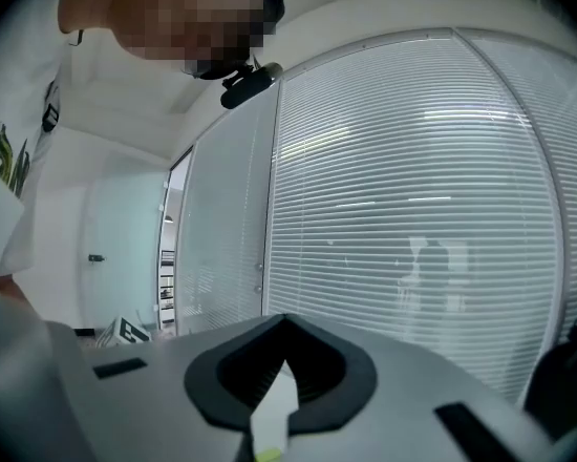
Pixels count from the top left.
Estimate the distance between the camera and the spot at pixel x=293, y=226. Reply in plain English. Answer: From the viewpoint of this photo, the spot at pixel x=293, y=226 is 612 mm away.
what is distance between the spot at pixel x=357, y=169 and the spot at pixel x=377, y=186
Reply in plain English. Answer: The direct distance between the spot at pixel x=357, y=169 and the spot at pixel x=377, y=186 works out to 93 mm.
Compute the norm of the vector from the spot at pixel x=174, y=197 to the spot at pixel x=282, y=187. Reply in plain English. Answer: The spot at pixel x=174, y=197 and the spot at pixel x=282, y=187 sit about 2285 mm from each other.
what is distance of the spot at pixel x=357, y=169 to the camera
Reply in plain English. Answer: From where the picture was taken, the spot at pixel x=357, y=169 is about 497 mm away.
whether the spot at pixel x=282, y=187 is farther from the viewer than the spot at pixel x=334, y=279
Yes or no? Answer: yes
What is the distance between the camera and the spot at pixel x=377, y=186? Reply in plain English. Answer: The picture puts the spot at pixel x=377, y=186 at a depth of 454 mm.
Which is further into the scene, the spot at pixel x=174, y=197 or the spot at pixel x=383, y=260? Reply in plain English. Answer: For the spot at pixel x=174, y=197 versus the spot at pixel x=383, y=260, the deeper object is the spot at pixel x=174, y=197.
